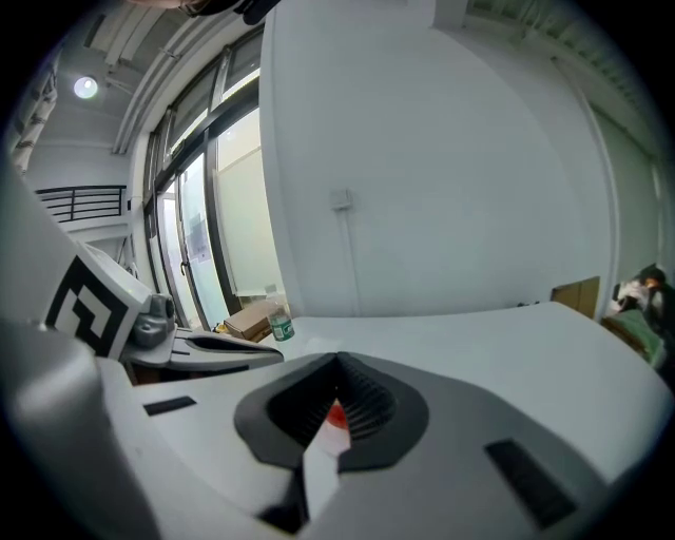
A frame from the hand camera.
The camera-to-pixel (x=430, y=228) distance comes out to 57 centimeters.
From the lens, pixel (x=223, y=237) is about 126 centimeters away.
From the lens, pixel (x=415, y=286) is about 63 centimeters away.
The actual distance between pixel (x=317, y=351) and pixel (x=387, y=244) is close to 47 centimeters.
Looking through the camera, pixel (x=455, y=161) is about 48 centimeters away.
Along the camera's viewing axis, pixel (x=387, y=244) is 63 centimeters out.
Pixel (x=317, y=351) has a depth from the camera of 38 centimeters.
